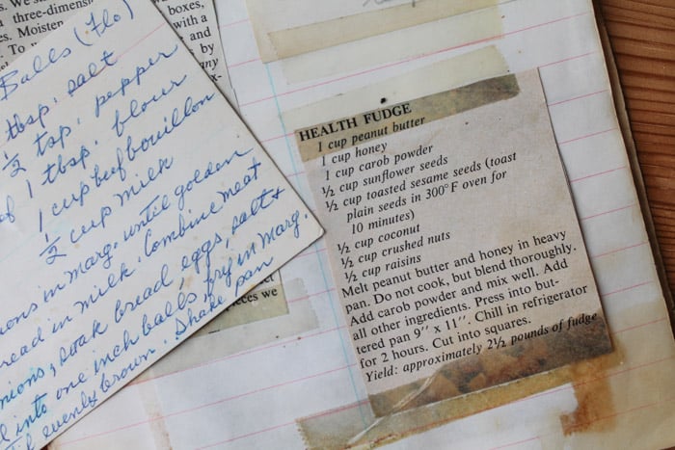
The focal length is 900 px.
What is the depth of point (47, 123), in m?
0.247
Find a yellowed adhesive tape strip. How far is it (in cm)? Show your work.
Position in the image: (402, 87)
Edges: (284, 121), (504, 60)
Apparent span = √((504 - 284)² + (121 - 60)²) = 228 px
Real span ≈ 6.3 cm
Depth = focal length · real span / apparent span = 900 · 6.3 / 228 = 24.9 cm
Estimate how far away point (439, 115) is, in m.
0.250
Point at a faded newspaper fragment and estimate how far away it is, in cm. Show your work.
Position in the image: (454, 241)
Edges: (417, 99), (492, 385)
Apparent span = √((492 - 417)² + (385 - 99)²) = 296 px
Real span ≈ 8.2 cm
Depth = focal length · real span / apparent span = 900 · 8.2 / 296 = 24.9 cm
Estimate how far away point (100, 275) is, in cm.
24.7
